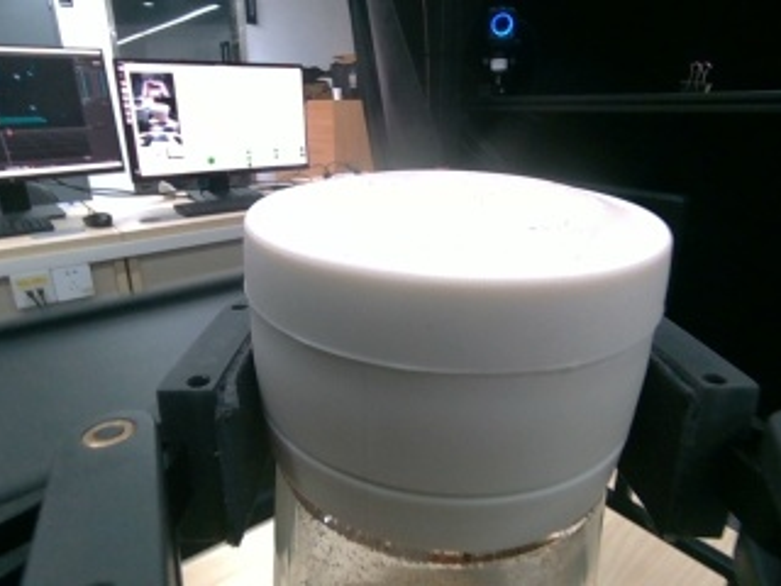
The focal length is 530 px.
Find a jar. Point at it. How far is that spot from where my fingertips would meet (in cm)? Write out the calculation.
Where the fingertips would meet: at (425, 329), depth ≈ 11.4 cm
Jar: at (455, 377), depth ≈ 5.8 cm
Ahead = object depth - fingertip depth = 5.8 - 11.4 = -5.6 cm
Right of the fingertips ≈ -0.1 cm
Down from the fingertips ≈ 0.2 cm
Straight-line distance = √(ahead² + right² + down²) = √((-5.6)² + (-0.1)² + 0.2²) = 5.6 cm
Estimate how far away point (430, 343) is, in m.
0.057
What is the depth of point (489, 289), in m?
0.055
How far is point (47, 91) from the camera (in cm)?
150.1
